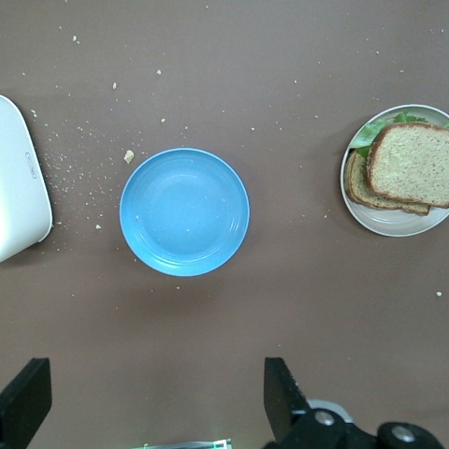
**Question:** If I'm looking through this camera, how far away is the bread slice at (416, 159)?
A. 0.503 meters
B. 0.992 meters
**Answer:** A

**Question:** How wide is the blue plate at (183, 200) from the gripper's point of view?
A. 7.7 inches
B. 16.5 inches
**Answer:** A

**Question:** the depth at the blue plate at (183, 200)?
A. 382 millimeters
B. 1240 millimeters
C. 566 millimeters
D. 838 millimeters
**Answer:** C

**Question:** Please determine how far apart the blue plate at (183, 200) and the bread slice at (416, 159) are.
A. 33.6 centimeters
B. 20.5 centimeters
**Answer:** A

